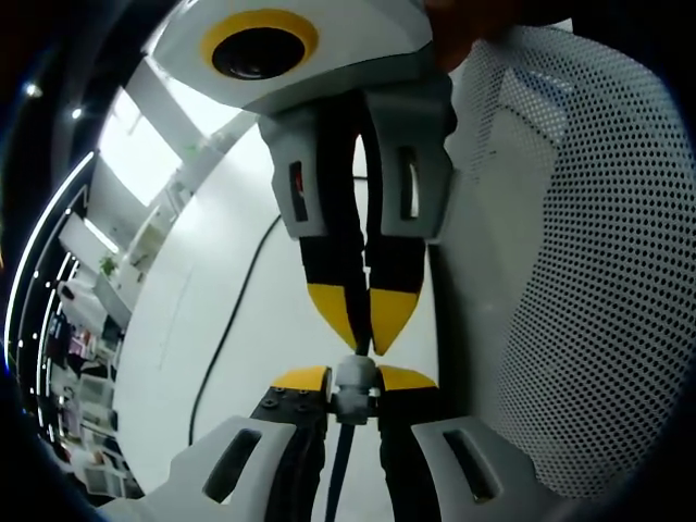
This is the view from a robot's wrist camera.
Input: Identify the one closer to the camera: the surface at x=223, y=318 or the surface at x=283, y=362. Format: JSON
Output: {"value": "surface at x=283, y=362"}
Input: Identify the one closer to the camera: the surface at x=370, y=385 or the surface at x=282, y=270. Format: JSON
Output: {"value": "surface at x=370, y=385"}
Input: Identify the one closer to the camera: the surface at x=293, y=215 or the surface at x=207, y=186. Format: JSON
Output: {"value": "surface at x=293, y=215"}
